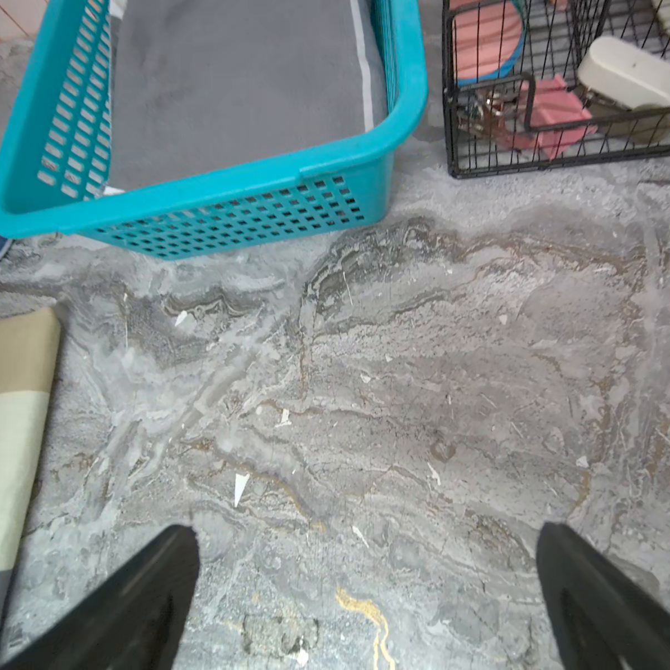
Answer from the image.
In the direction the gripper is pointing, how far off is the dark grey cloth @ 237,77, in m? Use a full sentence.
In the pointing direction, the distance still to close between the jaws and the dark grey cloth @ 237,77 is 0.265 metres.
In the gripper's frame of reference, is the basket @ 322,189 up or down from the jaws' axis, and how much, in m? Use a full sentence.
The gripper's vertical error to the basket @ 322,189, expressed in its own frame, is 0.059 metres up.
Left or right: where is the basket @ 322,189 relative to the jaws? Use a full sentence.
To bring the tool in line with the basket @ 322,189, nudge it left.
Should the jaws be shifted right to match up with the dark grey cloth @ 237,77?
no
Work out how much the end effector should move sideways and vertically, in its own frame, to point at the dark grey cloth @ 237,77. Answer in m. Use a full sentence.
The alignment correction needed for the dark grey cloth @ 237,77 in the gripper frame is 0.106 metres to the left and 0.121 metres up.
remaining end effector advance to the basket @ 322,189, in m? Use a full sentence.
Along the gripper's pointing direction, the basket @ 322,189 lies ahead of the fingertips by 0.170 metres.
